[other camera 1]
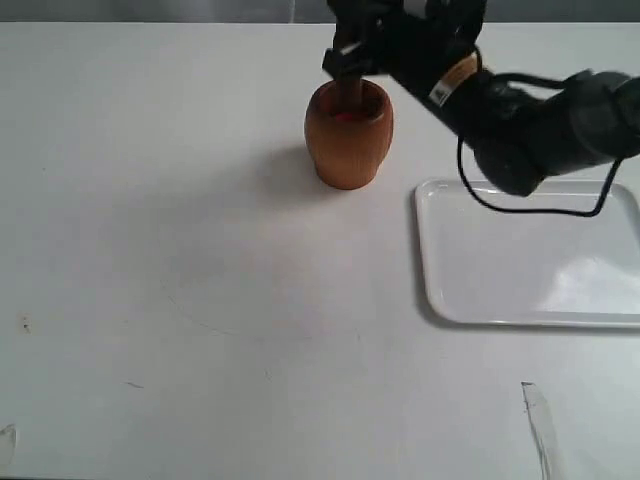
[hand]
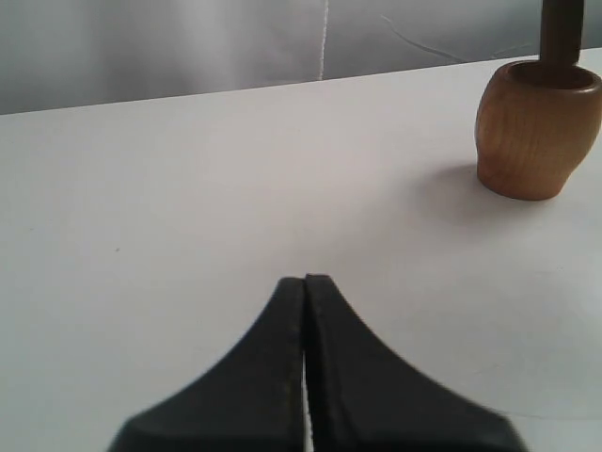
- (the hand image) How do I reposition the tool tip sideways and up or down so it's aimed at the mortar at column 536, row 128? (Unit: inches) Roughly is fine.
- 7 in to the right, 0 in up
